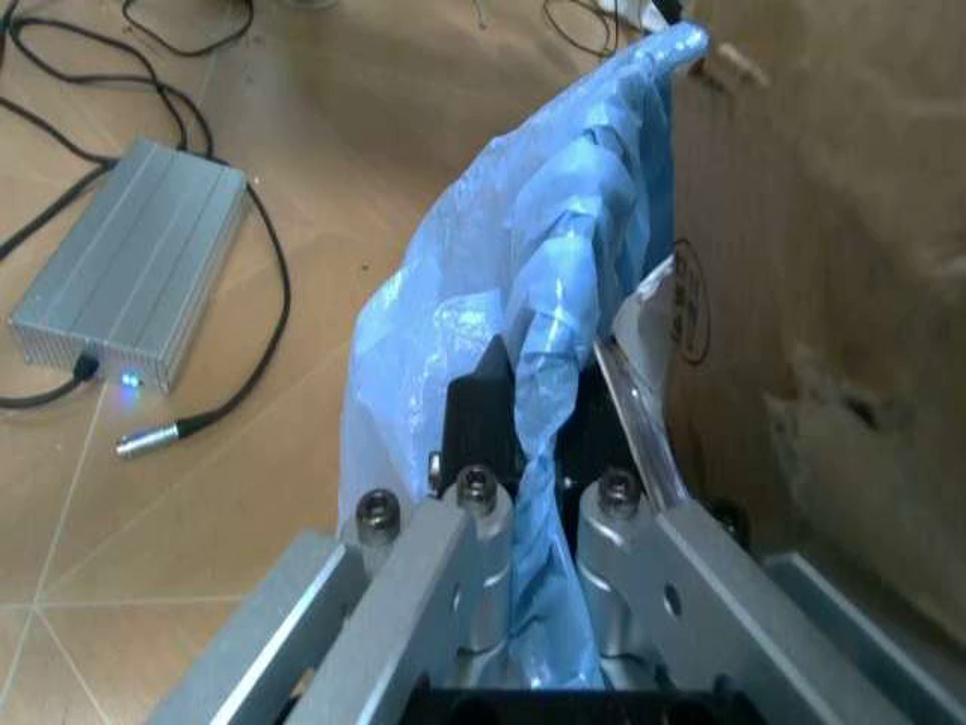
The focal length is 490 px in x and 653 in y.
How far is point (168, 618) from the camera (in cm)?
41.3
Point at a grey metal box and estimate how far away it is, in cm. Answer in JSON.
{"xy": [133, 284], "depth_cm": 51.1}
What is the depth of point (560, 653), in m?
0.104
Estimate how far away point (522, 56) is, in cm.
118.9
